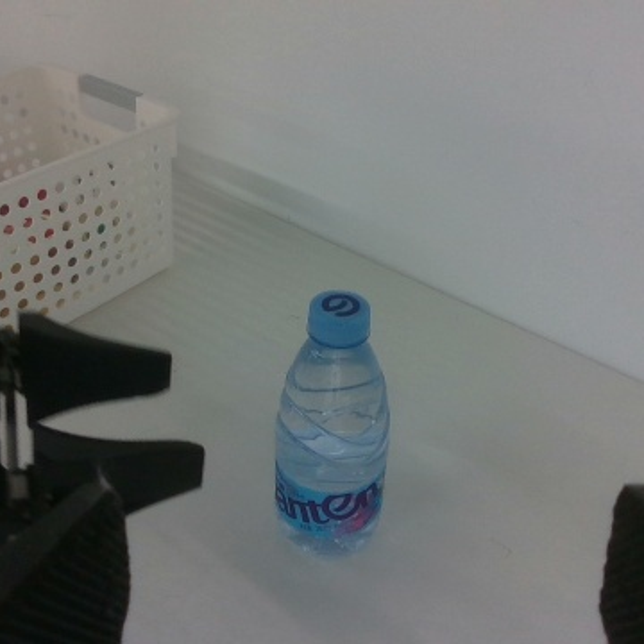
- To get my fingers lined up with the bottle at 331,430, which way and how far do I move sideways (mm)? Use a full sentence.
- To be in line with the bottle at 331,430, the fingertips should slide 6 millimetres left.
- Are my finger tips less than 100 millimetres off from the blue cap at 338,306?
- no
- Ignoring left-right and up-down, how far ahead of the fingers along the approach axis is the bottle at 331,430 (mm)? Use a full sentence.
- For the fingertips to be even with the bottle at 331,430, the arm must advance 271 millimetres.
